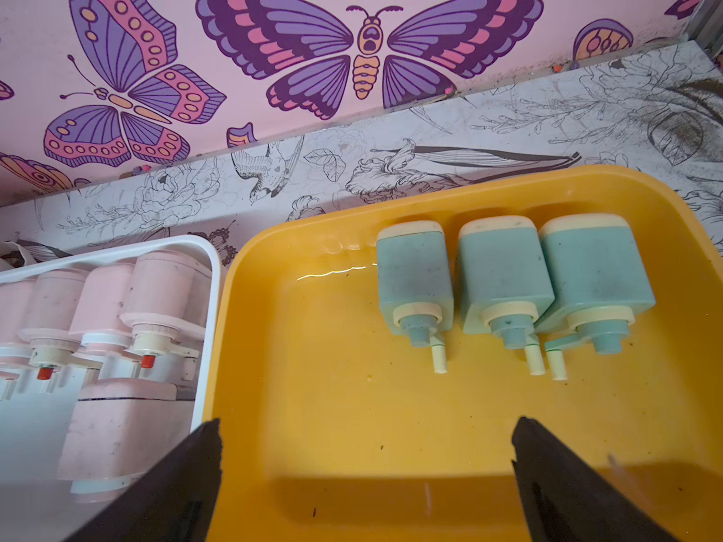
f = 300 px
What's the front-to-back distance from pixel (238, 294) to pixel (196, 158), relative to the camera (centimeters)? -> 21.5 cm
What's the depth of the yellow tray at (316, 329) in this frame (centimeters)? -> 30.8 cm
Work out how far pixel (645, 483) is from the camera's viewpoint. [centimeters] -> 20.6 cm
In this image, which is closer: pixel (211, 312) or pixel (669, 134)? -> Pixel (211, 312)
